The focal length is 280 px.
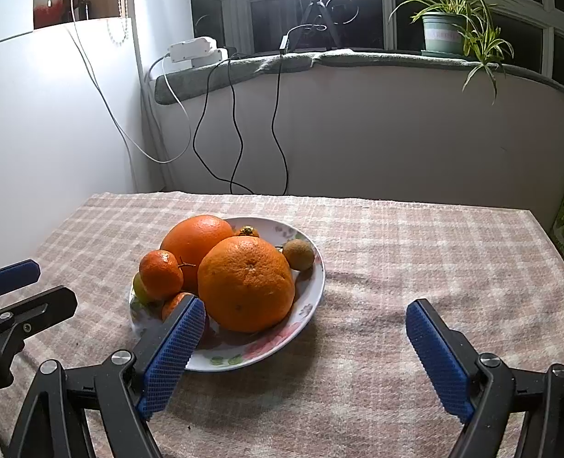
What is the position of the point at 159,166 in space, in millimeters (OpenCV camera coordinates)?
(-360, -180, 760)

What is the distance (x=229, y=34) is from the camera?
1095 millimetres

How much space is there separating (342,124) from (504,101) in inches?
15.31

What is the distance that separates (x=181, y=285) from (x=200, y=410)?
0.10 meters

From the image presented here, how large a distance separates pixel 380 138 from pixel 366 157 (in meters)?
0.06

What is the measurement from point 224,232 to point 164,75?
1.834 feet

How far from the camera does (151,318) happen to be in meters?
0.21

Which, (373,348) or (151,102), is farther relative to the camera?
(151,102)

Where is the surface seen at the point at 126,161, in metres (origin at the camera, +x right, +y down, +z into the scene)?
(-0.399, -0.168, 0.631)

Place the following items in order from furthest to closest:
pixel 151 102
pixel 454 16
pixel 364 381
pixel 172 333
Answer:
pixel 151 102 → pixel 454 16 → pixel 364 381 → pixel 172 333

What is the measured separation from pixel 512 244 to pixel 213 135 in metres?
0.64

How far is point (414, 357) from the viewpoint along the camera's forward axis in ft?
0.59

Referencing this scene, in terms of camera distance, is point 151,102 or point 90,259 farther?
point 151,102

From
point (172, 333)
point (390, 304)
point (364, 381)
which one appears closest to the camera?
point (172, 333)

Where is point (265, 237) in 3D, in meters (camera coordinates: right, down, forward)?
(-0.017, 0.008, 0.289)

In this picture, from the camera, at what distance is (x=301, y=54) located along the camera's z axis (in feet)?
1.68

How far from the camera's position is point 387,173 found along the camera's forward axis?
2.011 feet

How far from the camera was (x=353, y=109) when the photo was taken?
549 mm

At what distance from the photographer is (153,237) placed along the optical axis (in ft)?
1.16

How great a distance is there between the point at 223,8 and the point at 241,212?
3.952ft

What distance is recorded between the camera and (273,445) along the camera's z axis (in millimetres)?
141

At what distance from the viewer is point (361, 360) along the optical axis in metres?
0.19
